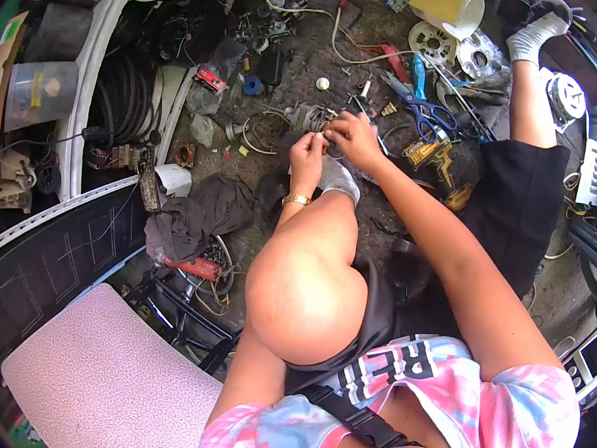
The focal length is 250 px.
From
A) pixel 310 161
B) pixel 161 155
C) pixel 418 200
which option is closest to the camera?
pixel 418 200

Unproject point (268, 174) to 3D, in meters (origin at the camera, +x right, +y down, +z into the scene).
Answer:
(-0.081, -0.130, 0.660)

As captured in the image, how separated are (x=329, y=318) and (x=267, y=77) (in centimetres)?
59.3

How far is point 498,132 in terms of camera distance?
17.24 inches

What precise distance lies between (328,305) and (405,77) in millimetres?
532

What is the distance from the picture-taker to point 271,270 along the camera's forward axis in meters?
0.216

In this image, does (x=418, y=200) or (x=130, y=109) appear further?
(x=130, y=109)

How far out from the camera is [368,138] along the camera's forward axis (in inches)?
16.09

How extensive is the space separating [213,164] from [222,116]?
15.1 centimetres

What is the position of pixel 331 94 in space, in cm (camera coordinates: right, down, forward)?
(7.5, -31.5, 55.4)

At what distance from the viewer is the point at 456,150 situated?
507 millimetres

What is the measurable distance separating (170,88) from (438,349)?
2.771ft

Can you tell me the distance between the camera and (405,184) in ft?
1.201

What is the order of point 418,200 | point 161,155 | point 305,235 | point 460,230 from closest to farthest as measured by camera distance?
point 305,235
point 460,230
point 418,200
point 161,155

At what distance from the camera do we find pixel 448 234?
30.5 centimetres

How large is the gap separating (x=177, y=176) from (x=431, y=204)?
0.699 m

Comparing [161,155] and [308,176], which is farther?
[161,155]

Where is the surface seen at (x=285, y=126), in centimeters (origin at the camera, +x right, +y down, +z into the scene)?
(-3.7, -24.6, 60.9)

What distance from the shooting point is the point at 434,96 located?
18.46 inches

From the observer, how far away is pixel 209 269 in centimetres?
73.7

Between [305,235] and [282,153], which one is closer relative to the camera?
[305,235]

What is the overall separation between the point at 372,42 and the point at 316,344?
631 mm

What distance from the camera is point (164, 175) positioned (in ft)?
2.209
